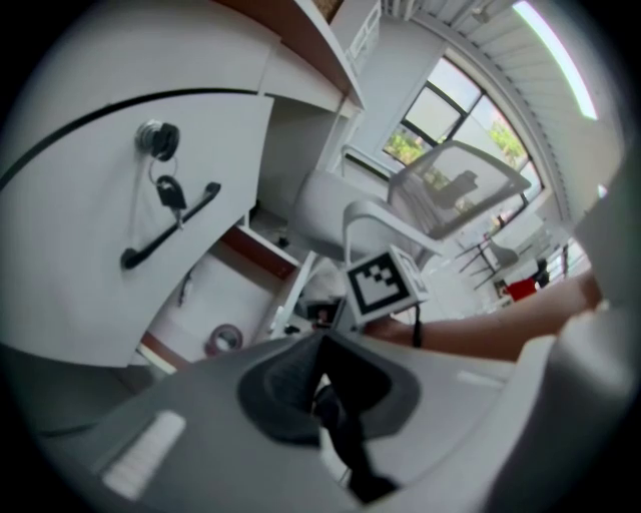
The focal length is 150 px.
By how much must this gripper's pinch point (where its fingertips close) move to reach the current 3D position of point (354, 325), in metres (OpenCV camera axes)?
(0.023, 0.014, 0.031)

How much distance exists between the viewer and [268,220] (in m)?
0.85

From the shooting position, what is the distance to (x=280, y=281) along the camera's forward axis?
364mm

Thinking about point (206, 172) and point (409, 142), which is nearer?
point (206, 172)

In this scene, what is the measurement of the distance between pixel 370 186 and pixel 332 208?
1.94 meters

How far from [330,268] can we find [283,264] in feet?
1.76

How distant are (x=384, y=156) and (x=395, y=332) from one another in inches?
114.32

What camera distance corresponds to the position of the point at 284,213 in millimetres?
902

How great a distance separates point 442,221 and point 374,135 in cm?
249.6

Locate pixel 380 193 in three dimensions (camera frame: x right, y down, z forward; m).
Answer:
(0.852, -0.946, 2.058)

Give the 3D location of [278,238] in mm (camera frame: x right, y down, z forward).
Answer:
(-236, -102, 796)

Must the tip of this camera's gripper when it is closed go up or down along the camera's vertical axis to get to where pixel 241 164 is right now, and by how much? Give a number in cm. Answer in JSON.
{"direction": "up", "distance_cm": 17.0}

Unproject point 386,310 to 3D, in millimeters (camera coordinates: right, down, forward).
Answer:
(57, 47, 126)

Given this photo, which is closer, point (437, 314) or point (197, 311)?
point (197, 311)

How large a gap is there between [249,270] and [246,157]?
0.25 metres

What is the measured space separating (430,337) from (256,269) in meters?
0.36

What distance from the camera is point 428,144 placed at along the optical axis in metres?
2.06

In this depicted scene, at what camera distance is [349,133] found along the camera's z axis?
119.9cm

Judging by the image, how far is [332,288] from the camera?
2.569ft

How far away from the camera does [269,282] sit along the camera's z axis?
0.35 metres

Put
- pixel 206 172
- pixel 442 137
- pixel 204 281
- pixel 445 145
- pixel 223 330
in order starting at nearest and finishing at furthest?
pixel 206 172
pixel 223 330
pixel 204 281
pixel 445 145
pixel 442 137

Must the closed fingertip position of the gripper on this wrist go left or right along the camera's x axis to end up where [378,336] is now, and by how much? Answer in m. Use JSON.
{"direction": "right", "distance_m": 0.051}

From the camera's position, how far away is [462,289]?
1973 millimetres

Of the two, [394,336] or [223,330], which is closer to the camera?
[394,336]

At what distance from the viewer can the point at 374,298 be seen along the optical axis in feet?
0.44

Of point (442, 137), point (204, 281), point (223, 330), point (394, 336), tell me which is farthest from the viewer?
point (442, 137)

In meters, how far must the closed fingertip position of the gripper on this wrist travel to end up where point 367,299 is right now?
0.05
